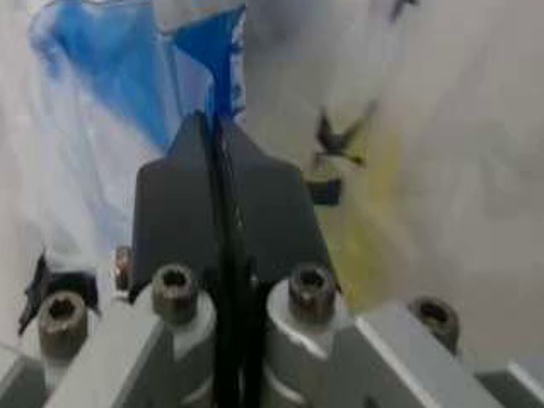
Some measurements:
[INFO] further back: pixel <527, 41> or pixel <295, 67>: pixel <527, 41>
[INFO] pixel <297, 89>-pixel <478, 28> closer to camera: pixel <297, 89>
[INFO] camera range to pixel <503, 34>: 43 centimetres
